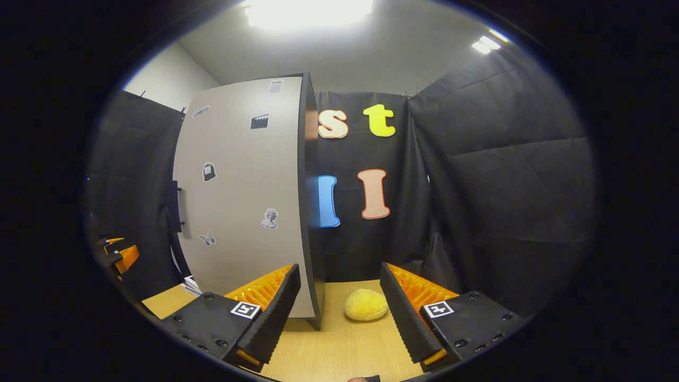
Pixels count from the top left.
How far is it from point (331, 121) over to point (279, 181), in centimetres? 77.0 cm
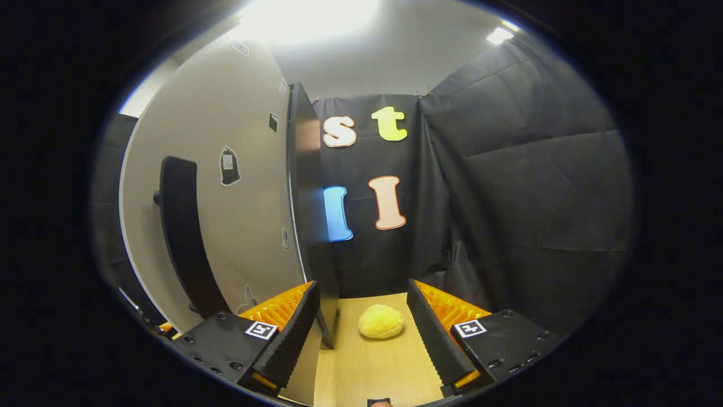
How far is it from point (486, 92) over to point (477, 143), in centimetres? 28.1 cm
